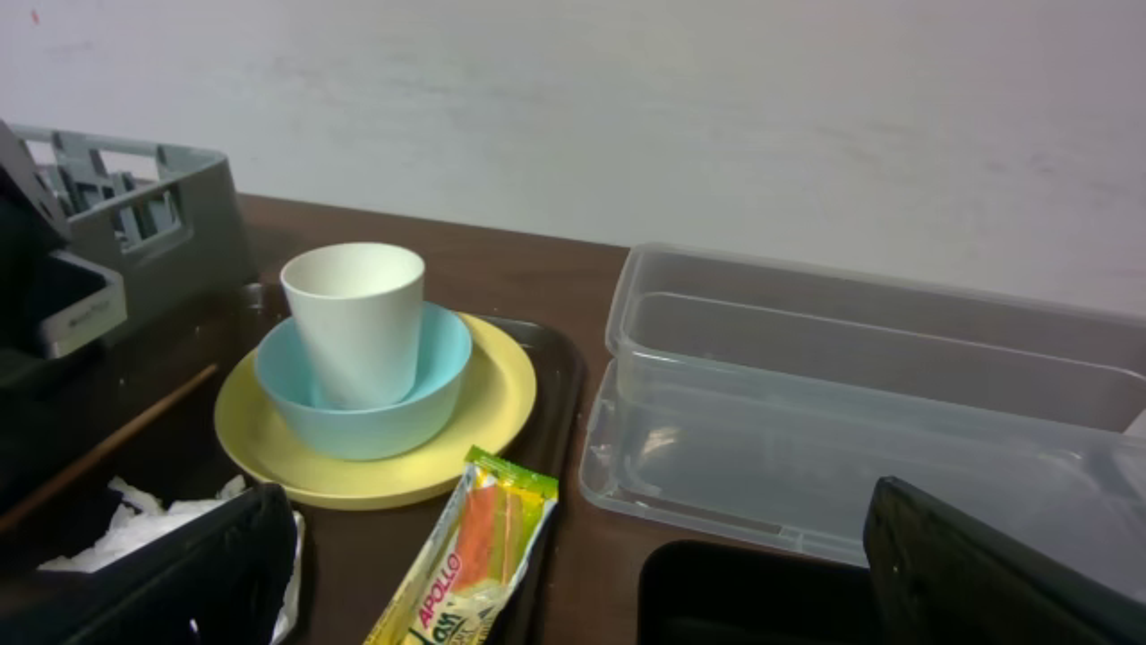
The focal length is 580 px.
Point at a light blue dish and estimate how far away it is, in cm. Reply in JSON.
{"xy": [360, 436], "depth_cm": 29.7}
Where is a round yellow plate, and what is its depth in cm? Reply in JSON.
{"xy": [328, 482], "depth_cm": 30.2}
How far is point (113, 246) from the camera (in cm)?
36.4
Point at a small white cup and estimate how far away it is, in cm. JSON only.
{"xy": [367, 357], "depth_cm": 30.7}
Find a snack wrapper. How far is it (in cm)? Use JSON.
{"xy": [468, 572], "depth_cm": 25.1}
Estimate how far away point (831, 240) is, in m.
0.564
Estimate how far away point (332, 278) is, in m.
0.338
